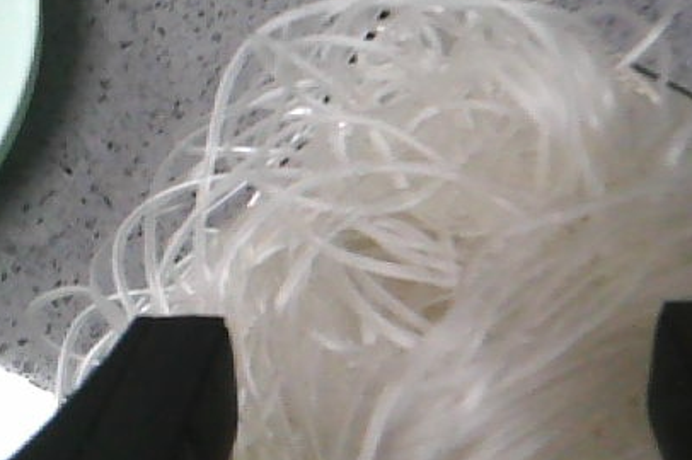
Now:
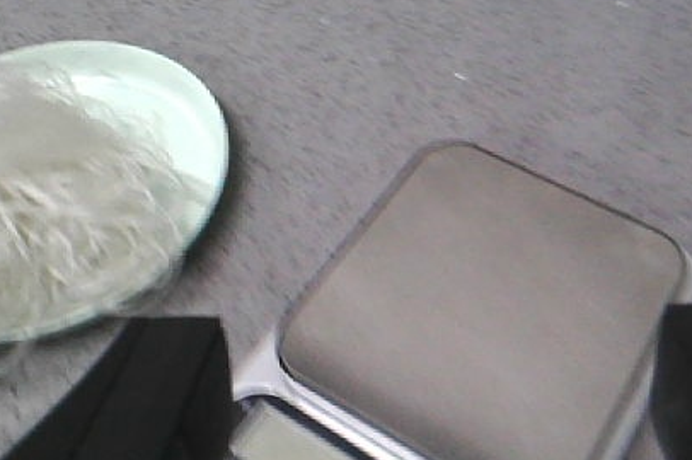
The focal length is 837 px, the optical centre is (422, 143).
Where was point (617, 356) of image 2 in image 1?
out of view
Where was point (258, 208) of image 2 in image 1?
[115, 86]
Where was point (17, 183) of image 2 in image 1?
out of view
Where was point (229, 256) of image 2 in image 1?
[69, 178]
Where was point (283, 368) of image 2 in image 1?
hidden
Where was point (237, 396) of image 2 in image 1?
out of view
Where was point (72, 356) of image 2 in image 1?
out of view
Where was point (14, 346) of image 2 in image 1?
out of view
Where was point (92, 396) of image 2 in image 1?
on the gripper
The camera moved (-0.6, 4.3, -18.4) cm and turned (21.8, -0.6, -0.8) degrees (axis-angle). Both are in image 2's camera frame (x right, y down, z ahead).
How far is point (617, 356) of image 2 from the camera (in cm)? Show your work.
Same point in image 1: out of view, so can't triangulate
Estimated depth ~ 33.5 cm
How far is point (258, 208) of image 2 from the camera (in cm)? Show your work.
Same point in image 1: (115, 86)
Lens distortion: small
Without the rotation = (115, 86) rotated by (-21.8, 0.6, 0.8) degrees = (109, 408)
Disparity in y = 408 - 208 = 200 px
Pixels from centre = 408 - 143 = 265 px
Depth = (focal length * move down - pixels from centre * move ahead) / disparity = (837 * 4.3 - 265 * (-18.4)) / 200 = (3599.1 - (-4876)) / 200 = 8475.1 / 200 = 42.4 cm
